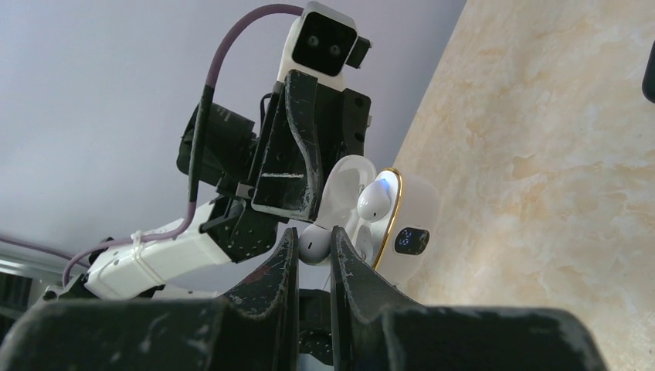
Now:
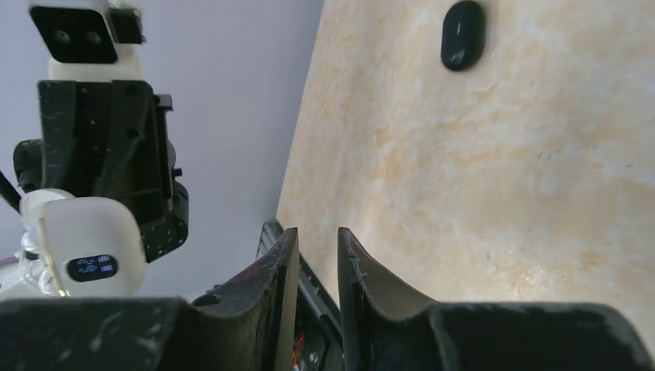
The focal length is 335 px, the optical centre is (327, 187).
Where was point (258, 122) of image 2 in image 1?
hidden
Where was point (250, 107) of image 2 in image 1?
hidden
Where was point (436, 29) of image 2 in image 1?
[632, 50]
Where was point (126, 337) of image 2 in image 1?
on the gripper
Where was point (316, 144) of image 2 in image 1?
[428, 160]
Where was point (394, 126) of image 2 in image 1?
[542, 158]
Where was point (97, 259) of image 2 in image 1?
moved
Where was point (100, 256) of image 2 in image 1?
moved
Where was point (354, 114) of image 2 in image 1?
[485, 135]
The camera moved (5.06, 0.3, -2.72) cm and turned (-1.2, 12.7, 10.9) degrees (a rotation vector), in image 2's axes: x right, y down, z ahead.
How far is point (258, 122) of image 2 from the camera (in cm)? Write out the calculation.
In image 1: hidden, so can't triangulate
Depth by eye: about 74.1 cm
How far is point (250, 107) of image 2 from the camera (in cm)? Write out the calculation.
In image 1: hidden, so can't triangulate
Depth by eye: about 72.5 cm
